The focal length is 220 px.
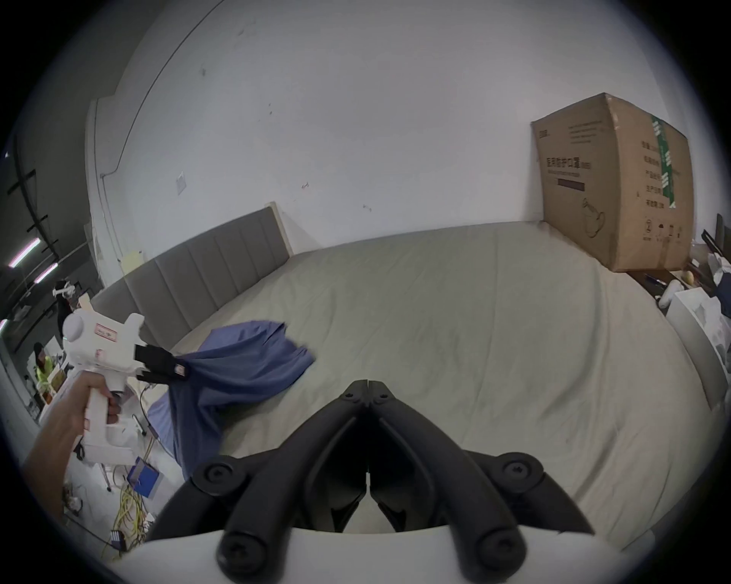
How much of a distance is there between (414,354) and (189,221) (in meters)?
2.358

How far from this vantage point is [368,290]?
61.0 cm

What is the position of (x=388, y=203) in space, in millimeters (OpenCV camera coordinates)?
(123, -459, 1061)

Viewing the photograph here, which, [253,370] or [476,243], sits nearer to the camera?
[253,370]

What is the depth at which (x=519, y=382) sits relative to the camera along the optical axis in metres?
0.236

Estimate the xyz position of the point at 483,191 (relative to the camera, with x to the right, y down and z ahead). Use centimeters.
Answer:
(57.1, -48.5, 87.2)

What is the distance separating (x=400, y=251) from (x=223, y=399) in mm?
747

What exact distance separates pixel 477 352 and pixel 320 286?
54.9 cm

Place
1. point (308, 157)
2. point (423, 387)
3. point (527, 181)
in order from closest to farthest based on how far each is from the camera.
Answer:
point (423, 387) → point (527, 181) → point (308, 157)

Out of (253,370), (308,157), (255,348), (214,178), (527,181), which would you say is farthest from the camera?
(214,178)

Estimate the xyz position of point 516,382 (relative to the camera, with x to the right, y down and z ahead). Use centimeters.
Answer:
(21.2, 12.6, 23.9)

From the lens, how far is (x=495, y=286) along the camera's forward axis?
454mm

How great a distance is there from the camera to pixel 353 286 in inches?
25.97

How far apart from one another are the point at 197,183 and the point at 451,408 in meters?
2.218

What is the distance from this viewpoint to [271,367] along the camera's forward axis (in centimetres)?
39.1

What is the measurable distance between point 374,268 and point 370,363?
0.429 meters

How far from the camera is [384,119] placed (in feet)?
2.735

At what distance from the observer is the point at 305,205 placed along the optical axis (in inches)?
47.58

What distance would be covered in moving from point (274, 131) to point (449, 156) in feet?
3.319

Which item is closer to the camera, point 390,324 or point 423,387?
point 423,387

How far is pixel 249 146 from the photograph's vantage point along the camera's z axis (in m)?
1.087

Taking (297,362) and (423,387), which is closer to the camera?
(423,387)

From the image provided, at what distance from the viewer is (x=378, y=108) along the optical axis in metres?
0.810
